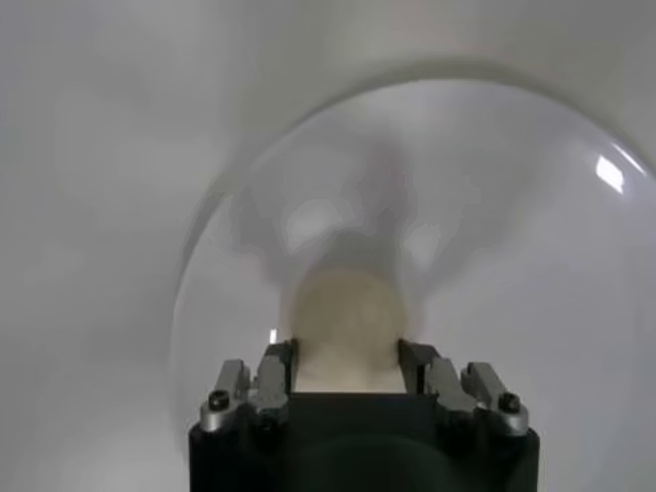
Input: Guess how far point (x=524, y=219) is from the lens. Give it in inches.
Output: 10.5 in.
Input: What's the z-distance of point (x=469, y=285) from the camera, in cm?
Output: 26.8 cm.
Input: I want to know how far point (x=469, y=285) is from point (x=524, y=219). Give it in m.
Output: 0.052 m.
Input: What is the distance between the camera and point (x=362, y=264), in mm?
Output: 261 mm.
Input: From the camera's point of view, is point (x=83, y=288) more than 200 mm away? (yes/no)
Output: Yes.
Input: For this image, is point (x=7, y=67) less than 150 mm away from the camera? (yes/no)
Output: No.
